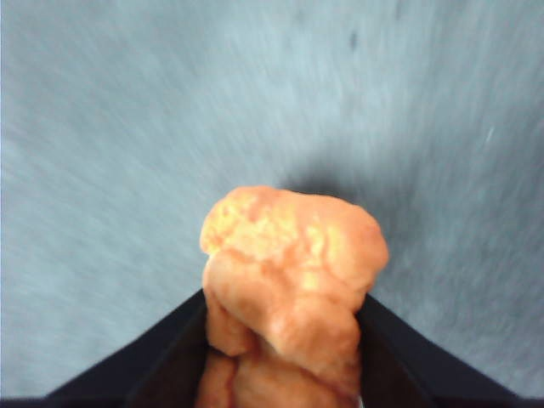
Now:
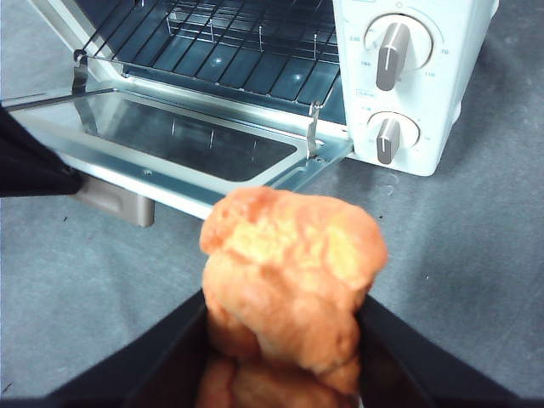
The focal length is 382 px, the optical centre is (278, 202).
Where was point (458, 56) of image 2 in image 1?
out of view
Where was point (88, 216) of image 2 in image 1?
out of view
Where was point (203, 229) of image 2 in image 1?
moved
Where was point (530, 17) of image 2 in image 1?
out of view
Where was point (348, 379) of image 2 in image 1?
moved
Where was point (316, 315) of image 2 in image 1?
moved
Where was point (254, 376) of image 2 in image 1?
moved
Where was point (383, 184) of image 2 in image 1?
out of view
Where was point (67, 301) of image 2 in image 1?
out of view
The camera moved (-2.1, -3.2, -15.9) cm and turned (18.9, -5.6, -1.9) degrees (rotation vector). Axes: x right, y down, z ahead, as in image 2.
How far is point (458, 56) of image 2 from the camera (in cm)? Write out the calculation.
Same point in image 1: out of view, so can't triangulate
Depth ≈ 20.2 cm
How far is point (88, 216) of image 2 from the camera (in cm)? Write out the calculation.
Same point in image 1: out of view, so can't triangulate
Depth ≈ 39.9 cm
